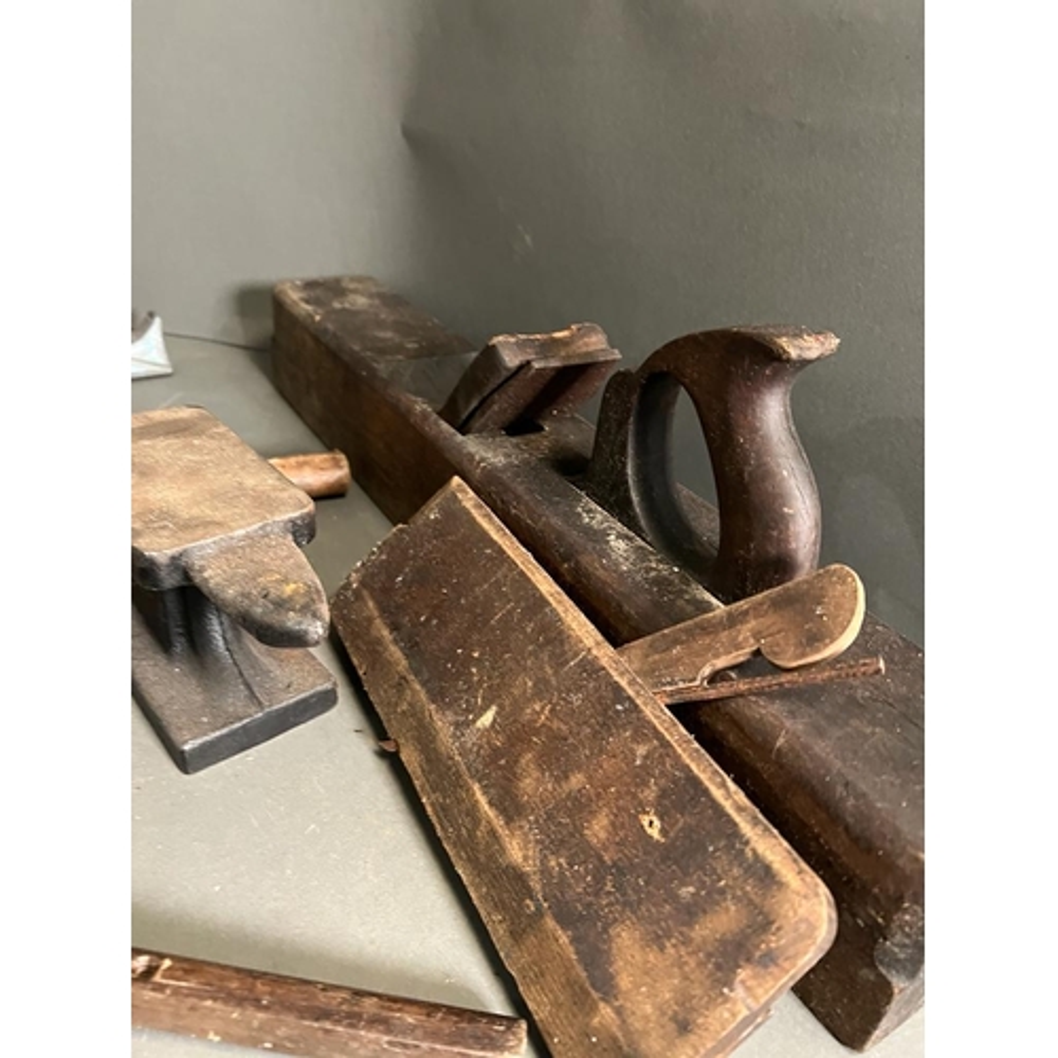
Report the depth value at the curved wooden handle at (735,453).
A) 10.0 inches B) 24.1 inches C) 15.5 inches
B) 24.1 inches
Less than 12 inches between the lens and the point at (231,642)?
A) No B) Yes
A) No
Which one is farther, camera-wise: the point at (549,642) or the point at (891,508)?
A) the point at (891,508) B) the point at (549,642)
A) the point at (891,508)
Tell me how far into the scene the point at (555,540) sits, measured from the camera.
A) 46.4 inches B) 8.3 inches C) 26.1 inches D) 14.7 inches
C) 26.1 inches
How far does the curved wooden handle at (735,453) sit from the point at (555,540)?
A) 3.8 inches B) 7.1 inches C) 2.1 inches D) 13.1 inches
A) 3.8 inches
How far apart, point to point, are the point at (891,508) and the point at (231,642)?
A) 13.3 inches B) 22.0 inches
A) 13.3 inches
